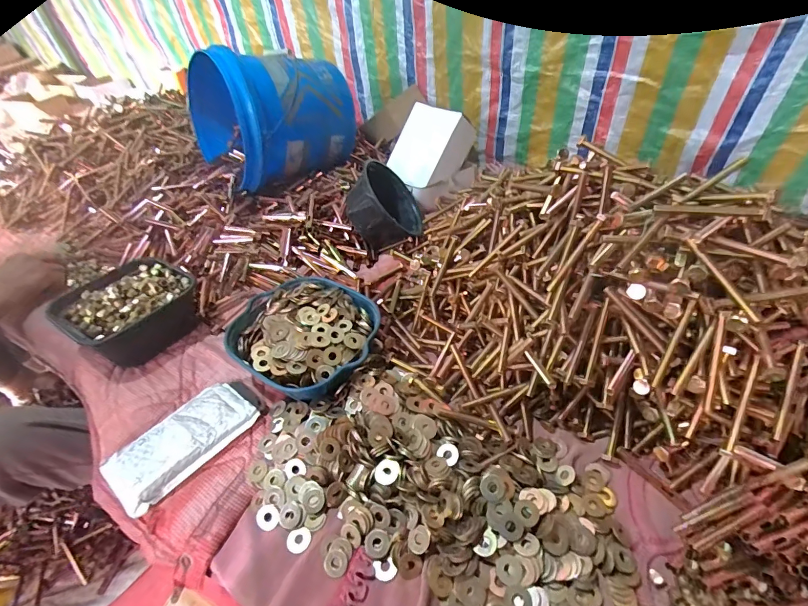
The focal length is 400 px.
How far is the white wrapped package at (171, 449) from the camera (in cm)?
50.4
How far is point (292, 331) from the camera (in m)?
0.55
